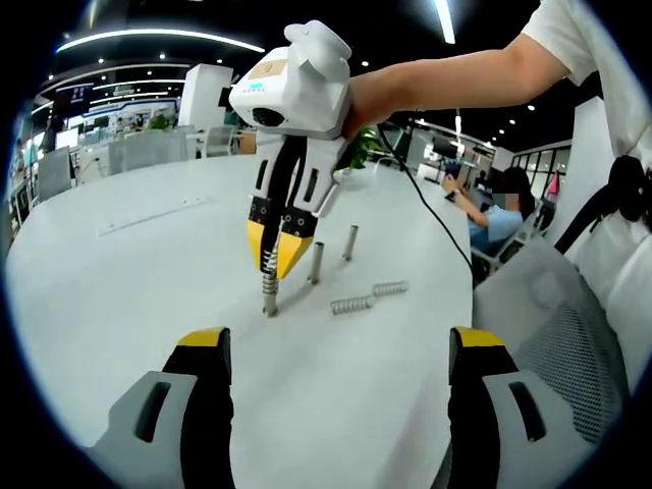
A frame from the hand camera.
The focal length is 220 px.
Tell me how far into the scene the spot at (157, 219) sits, measured from the camera. Tell me briefly.
Answer: 32.4 centimetres.
Please report how much more distance separates the camera from the spot at (402, 330) than from the spot at (260, 377). Tell me briefly.
Answer: 8.3 centimetres.
How far back from the lens is the spot at (270, 78)? Tell me briefly.
Answer: It's about 9.4 centimetres away.
I need the actual distance from the spot at (234, 395) to the spot at (402, 330), not the on-screen one. Tell me briefly.
Answer: approx 19.5 centimetres
how about the spot at (234, 395), is it farther than 7 centimetres from the camera
Answer: Yes
